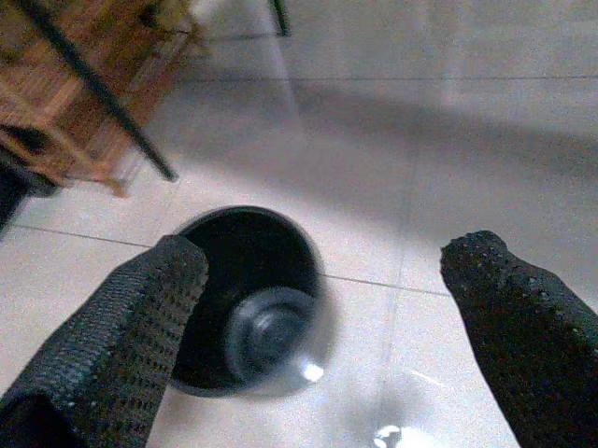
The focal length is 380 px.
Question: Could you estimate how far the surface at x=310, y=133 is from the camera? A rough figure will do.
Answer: about 0.90m

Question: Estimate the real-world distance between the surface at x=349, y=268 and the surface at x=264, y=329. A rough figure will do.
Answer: about 0.20m

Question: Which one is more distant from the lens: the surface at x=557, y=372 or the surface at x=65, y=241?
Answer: the surface at x=65, y=241

